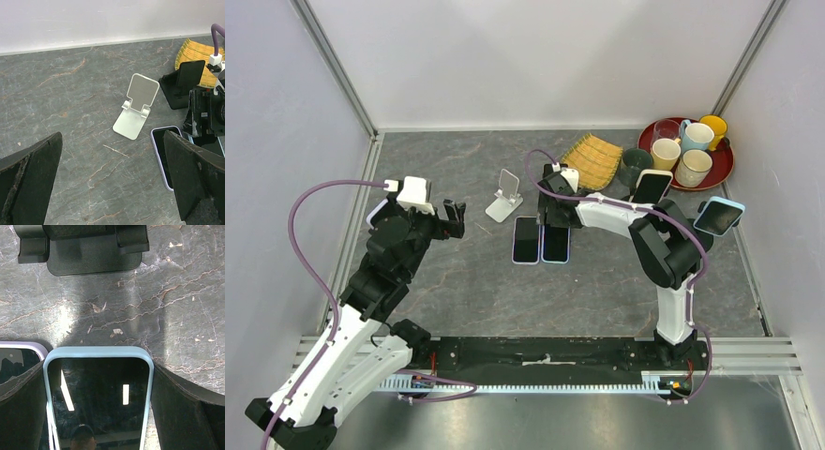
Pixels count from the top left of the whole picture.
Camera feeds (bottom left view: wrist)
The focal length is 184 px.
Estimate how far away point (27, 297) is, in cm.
15.1
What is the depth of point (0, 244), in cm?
14.3
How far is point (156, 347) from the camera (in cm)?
15.1
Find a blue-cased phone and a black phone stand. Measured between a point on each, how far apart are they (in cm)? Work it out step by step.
Blue-cased phone: pixel (98, 407), depth ≈ 14.2 cm
Black phone stand: pixel (84, 248), depth ≈ 13.0 cm
Offset in the image plane ≈ 11.8 cm
Depth offset = 14.2 - 13.0 = 1.2 cm
Distance = sqrt(offset in the image plane^2 + depth offset^2) = sqrt(11.8^2 + 1.2^2) = 11.9 cm
